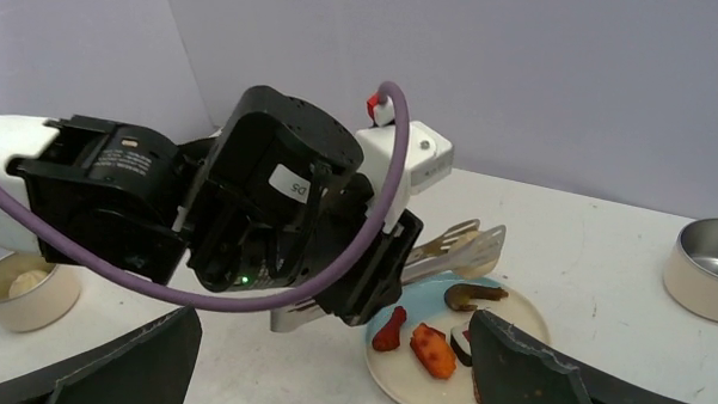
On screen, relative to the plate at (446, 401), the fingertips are higher.
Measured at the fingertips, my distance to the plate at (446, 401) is 366 mm.
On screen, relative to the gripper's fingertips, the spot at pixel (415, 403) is lower.
